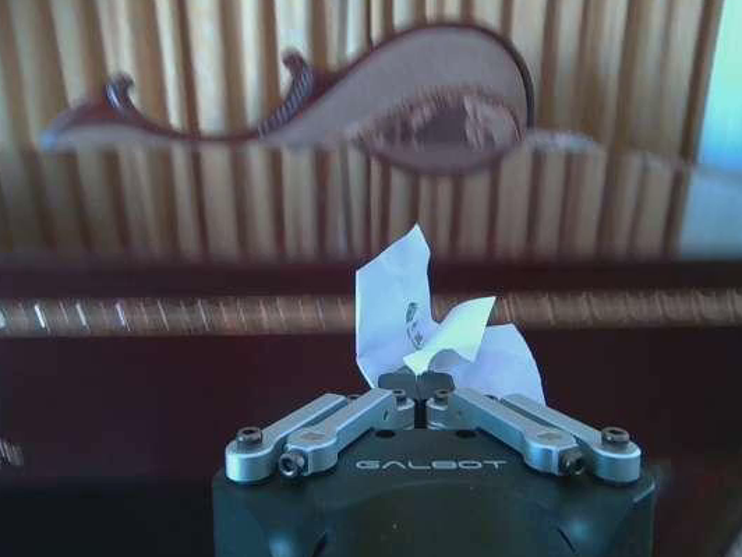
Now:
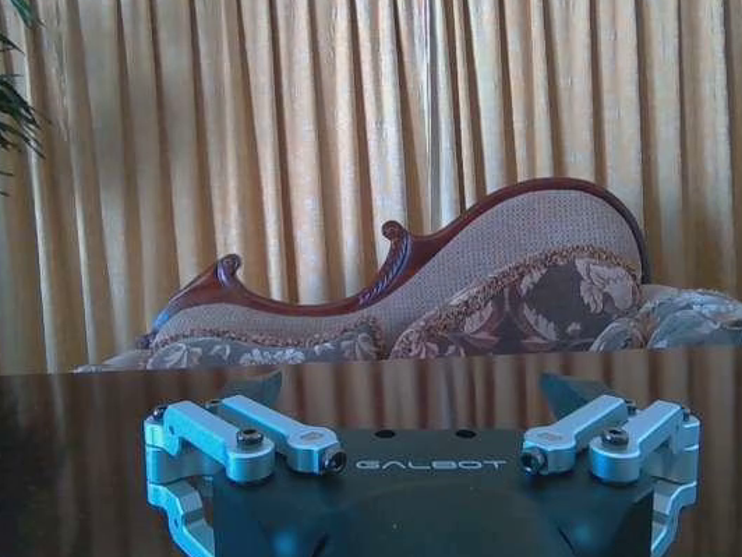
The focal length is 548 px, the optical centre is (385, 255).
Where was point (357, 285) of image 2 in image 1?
[258, 115]
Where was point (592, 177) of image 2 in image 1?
[497, 22]
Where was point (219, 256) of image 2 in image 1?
[110, 77]
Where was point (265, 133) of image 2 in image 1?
out of view
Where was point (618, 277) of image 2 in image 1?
[502, 119]
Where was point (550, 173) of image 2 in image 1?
[457, 14]
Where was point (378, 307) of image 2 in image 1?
[277, 137]
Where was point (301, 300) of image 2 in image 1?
[200, 127]
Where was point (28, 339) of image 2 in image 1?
out of view
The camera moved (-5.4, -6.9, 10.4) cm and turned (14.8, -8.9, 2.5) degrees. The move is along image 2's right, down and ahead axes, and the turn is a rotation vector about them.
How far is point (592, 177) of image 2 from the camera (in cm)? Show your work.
Same point in image 1: (497, 22)
Lens distortion: small
With the camera's turn undone = (497, 22) rotated by (-14.8, 8.9, -2.5) degrees = (571, 164)
Disparity in x = 571 − 592 = -21 px
Pixels from centre = 571 − 385 = 186 px
Depth = (focal length × move right − pixels from centre × move ahead) ÷ disparity = (548 × (-5.4) − 186 × 10.4) ÷ (-21) = (-2959.2 − 1934.4) ÷ (-21) = -4893.6 ÷ (-21) = 233.0 cm
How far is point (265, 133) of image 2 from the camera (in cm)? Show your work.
Same point in image 1: out of view, so can't triangulate
Estimated depth ≈ 233.6 cm
